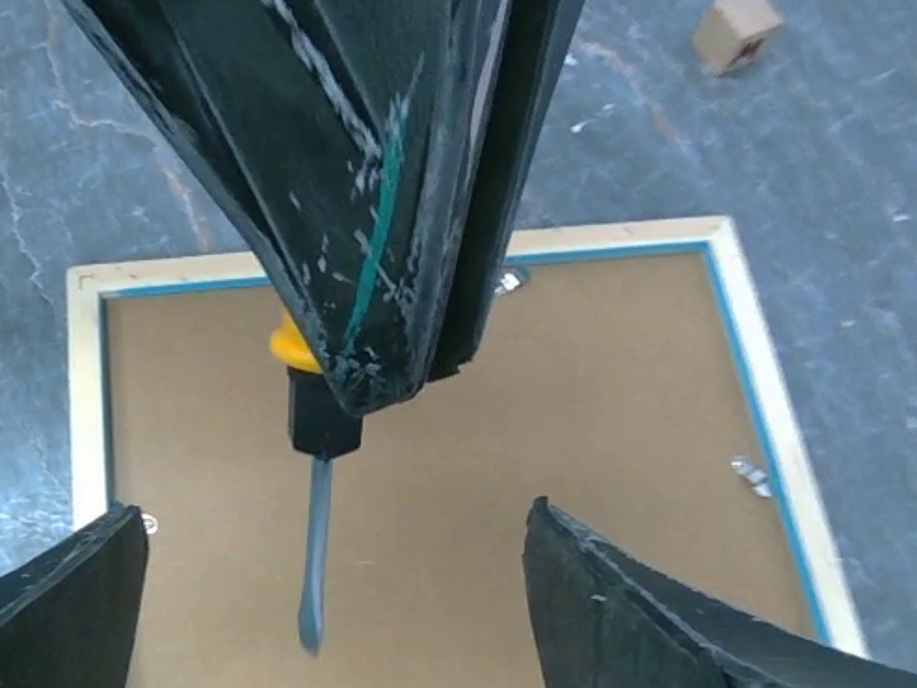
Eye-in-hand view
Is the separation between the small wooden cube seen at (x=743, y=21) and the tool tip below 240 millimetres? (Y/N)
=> N
